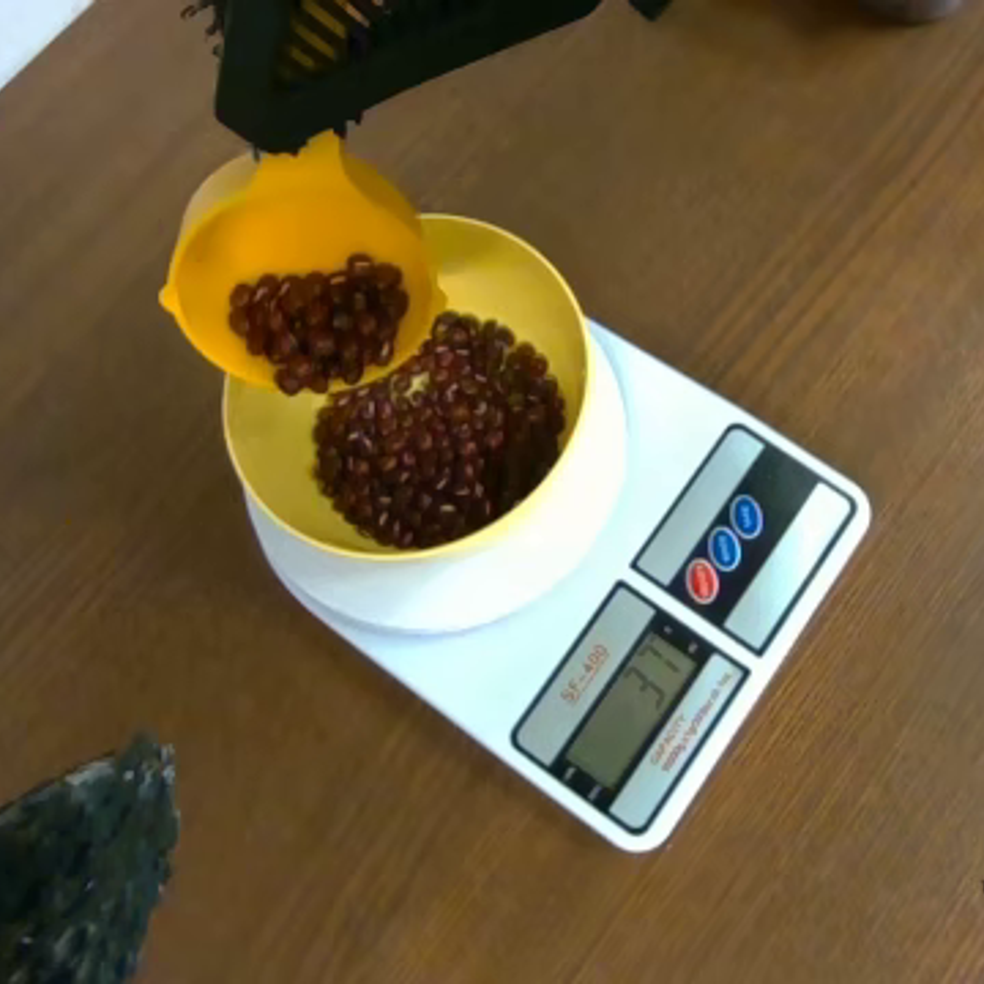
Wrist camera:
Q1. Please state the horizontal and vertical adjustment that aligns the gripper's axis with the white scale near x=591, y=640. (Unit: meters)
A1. 0.002 m to the left / 0.111 m down

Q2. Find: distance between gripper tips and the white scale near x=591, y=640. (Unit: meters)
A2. Around 0.217 m

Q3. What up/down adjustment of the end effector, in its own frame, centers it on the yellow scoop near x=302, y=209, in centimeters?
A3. 4.1 cm up

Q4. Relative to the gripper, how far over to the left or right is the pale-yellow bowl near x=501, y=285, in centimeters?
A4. 3.4 cm to the left

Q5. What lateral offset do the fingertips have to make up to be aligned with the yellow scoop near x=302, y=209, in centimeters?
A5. 6.9 cm to the left

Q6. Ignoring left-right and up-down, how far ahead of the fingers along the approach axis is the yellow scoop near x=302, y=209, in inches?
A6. Around 5.7 in

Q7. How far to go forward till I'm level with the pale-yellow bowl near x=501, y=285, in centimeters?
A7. Around 24.2 cm

